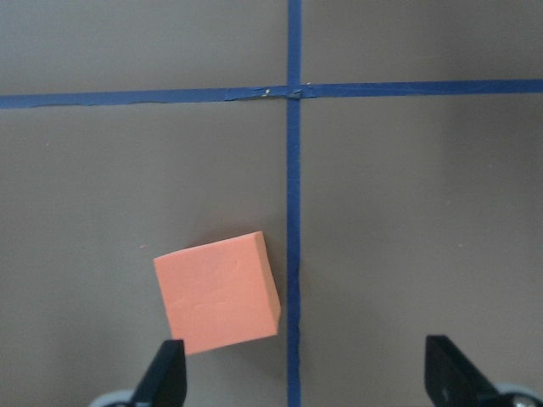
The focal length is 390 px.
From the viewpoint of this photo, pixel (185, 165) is 29 centimeters away.
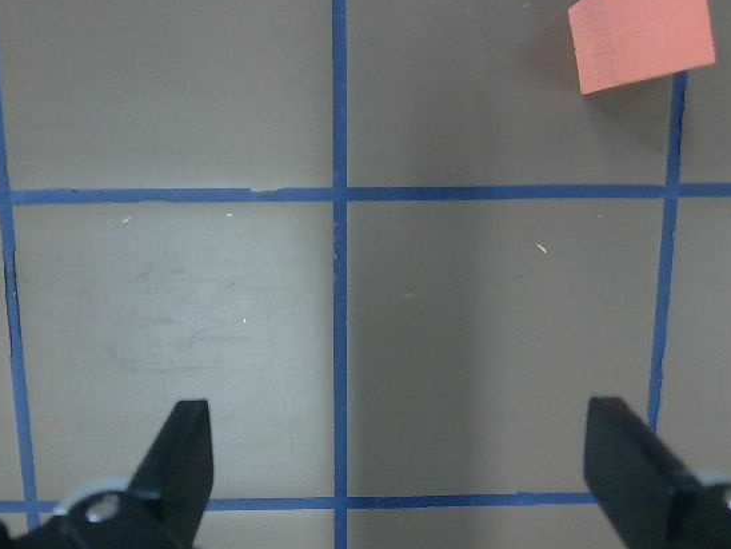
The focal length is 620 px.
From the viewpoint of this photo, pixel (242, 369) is 47 centimeters away.
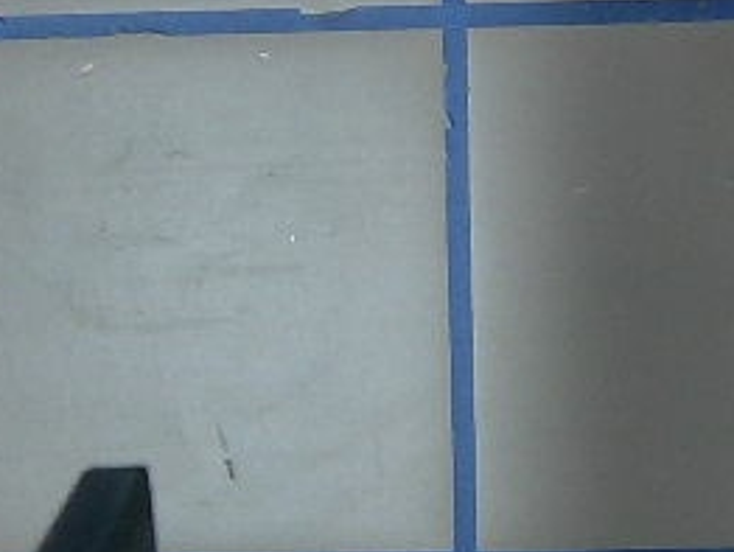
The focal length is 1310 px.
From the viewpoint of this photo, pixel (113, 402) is 58 centimeters away.
